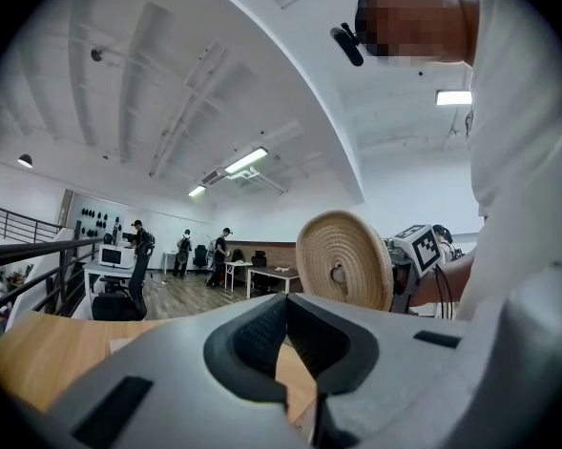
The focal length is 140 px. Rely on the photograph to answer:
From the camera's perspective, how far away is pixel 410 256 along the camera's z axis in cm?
17.5

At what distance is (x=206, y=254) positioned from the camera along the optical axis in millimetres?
5434

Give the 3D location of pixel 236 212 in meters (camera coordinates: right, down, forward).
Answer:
(-1.628, -0.452, 5.093)

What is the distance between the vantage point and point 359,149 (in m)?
2.396

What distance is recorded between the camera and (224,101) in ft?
6.144

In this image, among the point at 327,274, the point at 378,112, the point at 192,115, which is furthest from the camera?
the point at 192,115

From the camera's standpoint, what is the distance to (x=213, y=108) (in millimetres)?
1983

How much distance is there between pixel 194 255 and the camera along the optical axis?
5243 mm

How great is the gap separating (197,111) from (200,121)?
10.49 inches

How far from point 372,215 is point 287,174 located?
2.294 meters

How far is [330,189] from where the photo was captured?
10.213ft

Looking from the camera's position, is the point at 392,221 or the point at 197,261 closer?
the point at 392,221

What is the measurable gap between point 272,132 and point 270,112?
1.430 feet

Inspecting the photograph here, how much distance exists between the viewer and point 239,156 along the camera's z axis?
321.4 centimetres

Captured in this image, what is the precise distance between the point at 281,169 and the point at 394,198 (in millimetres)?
2618

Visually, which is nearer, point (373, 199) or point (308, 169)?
point (373, 199)

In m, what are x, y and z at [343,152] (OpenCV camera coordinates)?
(0.601, -0.695, 1.226)

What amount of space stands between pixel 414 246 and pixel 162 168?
570.3 centimetres

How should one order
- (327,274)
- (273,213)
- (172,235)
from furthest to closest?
(172,235)
(273,213)
(327,274)

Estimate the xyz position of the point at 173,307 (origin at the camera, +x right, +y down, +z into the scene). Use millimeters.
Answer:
(-1951, 1504, 2040)

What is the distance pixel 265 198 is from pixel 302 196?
1.268 meters

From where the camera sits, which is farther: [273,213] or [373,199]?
[273,213]

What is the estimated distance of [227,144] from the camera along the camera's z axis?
291.5 cm
